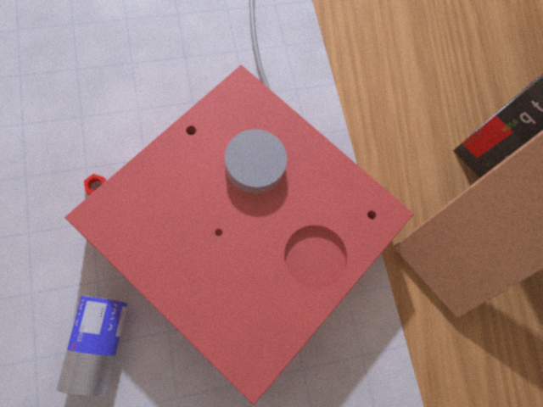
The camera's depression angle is 72 deg.
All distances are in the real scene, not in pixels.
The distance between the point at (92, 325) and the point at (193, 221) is 7.7 centimetres.
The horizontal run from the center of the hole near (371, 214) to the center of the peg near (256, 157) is 7.4 centimetres.
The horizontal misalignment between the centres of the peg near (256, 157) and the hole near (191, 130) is 4.3 centimetres.
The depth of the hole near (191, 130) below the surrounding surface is 1.1 centimetres.
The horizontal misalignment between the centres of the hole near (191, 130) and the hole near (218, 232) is 6.4 centimetres.
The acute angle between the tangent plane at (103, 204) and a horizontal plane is 0 deg.
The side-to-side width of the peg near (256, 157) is 3.5 centimetres.
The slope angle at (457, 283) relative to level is 49 deg.
